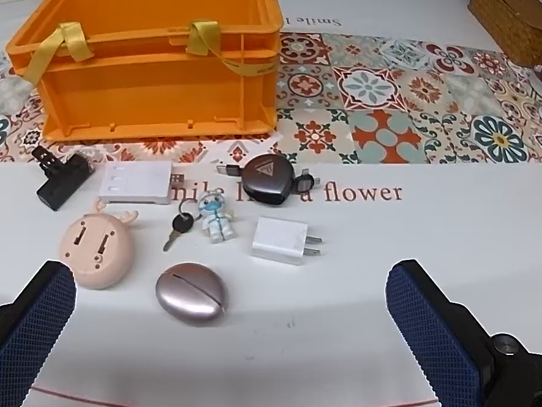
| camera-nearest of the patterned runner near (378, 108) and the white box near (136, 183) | white box |
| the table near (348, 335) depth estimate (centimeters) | 29 |
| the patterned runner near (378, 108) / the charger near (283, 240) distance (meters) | 0.25 |
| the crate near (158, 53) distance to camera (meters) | 0.36 |
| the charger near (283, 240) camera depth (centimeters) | 33 |
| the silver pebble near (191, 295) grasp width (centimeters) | 6 |
